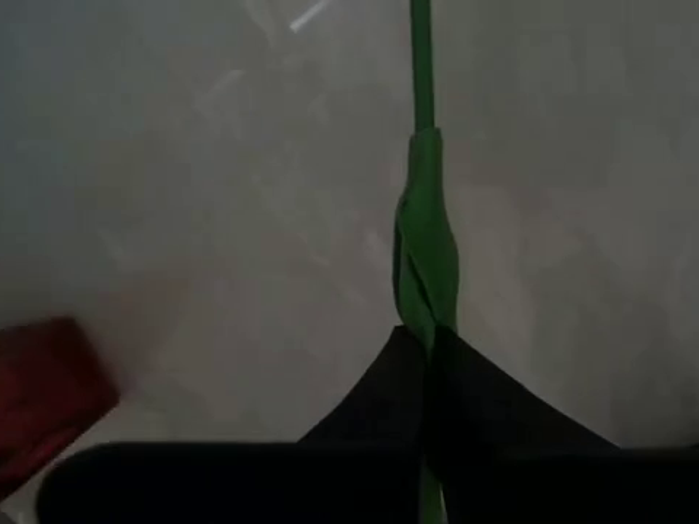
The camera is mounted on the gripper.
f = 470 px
Operator: Camera distance of pixel (507, 352)?
Robot: 0.18 m.
Operator: how far apart pixel (257, 408) and pixel (337, 96)
Robot: 0.14 m.
Operator: In this image, which is closer: pixel (353, 245) or pixel (105, 377)?
Robot: Pixel (353, 245).
Operator: Is pixel (337, 96) nearer the camera than pixel (257, 408), or is it the reverse?
Robot: Pixel (337, 96).
Operator: the depth at pixel (58, 137)?
Robot: 0.19 m.
Operator: Give the depth of pixel (574, 342) relative to the camera.
Robot: 0.17 m.
